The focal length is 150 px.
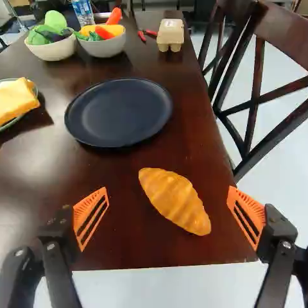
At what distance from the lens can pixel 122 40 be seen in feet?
1.763

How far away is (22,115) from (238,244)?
53.1cm

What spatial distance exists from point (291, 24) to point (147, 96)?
1.349ft

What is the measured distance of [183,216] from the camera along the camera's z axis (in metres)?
0.207

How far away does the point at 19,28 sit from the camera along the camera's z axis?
3.081 m

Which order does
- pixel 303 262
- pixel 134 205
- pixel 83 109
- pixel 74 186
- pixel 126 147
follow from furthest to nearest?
pixel 83 109, pixel 126 147, pixel 74 186, pixel 134 205, pixel 303 262

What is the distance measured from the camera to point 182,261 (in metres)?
0.203

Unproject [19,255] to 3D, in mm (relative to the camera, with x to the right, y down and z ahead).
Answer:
(-89, 67, 103)

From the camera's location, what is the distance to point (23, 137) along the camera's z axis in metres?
0.373

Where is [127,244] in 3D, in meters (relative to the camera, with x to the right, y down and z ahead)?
(-0.039, 0.133, 0.223)

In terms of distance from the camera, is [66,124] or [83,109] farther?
[83,109]

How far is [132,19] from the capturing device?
0.832m

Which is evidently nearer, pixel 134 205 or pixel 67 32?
pixel 134 205

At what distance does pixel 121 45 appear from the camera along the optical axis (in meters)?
0.544

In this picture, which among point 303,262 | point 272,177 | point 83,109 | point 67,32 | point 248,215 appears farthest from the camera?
point 272,177

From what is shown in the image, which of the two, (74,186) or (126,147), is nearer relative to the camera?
(74,186)

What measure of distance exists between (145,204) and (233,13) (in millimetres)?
738

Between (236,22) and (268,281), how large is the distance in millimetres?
734

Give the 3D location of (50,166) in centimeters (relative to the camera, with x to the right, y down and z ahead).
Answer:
(-20.3, 2.5, 31.8)

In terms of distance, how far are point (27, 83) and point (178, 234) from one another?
52.0 centimetres

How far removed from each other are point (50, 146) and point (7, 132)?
0.436ft

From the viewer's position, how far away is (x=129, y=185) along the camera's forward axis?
0.916ft

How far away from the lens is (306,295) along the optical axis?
0.079 metres
